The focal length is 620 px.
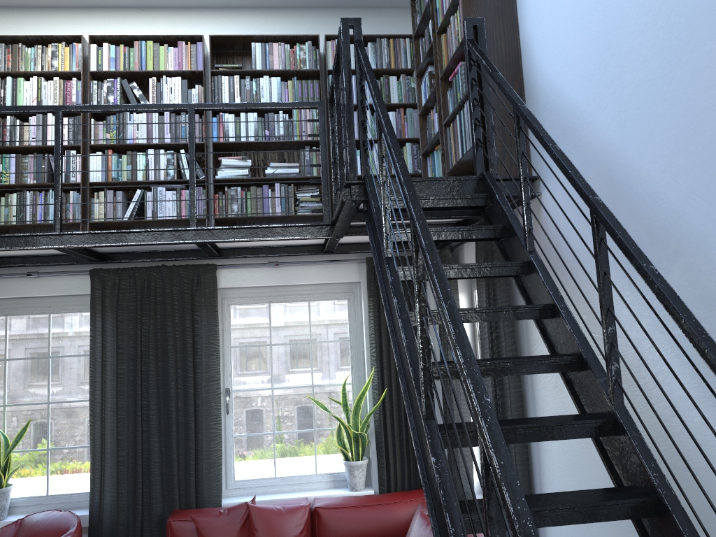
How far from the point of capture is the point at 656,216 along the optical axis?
2065 millimetres

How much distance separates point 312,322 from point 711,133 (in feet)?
11.9

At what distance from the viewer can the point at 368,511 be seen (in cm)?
433

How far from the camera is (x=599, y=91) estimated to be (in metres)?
2.41

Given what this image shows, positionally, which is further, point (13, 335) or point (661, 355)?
point (13, 335)

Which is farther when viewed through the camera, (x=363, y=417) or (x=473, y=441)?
(x=363, y=417)

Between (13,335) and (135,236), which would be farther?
(13,335)

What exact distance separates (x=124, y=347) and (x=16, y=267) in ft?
3.44

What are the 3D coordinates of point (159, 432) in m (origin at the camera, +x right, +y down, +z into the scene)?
(-1.46, 1.39, 4.55)

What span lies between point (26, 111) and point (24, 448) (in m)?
2.52

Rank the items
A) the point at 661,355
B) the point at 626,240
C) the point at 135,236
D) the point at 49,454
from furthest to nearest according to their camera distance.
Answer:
the point at 49,454
the point at 135,236
the point at 626,240
the point at 661,355

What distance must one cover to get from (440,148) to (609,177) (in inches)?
66.4

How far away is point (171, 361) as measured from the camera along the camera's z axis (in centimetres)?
459

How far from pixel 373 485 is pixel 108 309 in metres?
2.41

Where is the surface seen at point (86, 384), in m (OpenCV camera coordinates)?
(-2.09, 1.08, 4.77)

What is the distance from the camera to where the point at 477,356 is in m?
4.56

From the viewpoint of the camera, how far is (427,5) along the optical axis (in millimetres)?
3956

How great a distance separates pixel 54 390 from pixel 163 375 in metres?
0.89

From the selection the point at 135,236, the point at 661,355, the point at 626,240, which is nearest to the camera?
the point at 661,355

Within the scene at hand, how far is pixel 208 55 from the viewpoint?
5.08 metres

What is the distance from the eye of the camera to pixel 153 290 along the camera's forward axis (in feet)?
15.3

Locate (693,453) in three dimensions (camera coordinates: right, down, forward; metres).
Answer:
(1.04, 0.65, 1.92)

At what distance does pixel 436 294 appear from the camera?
153 centimetres
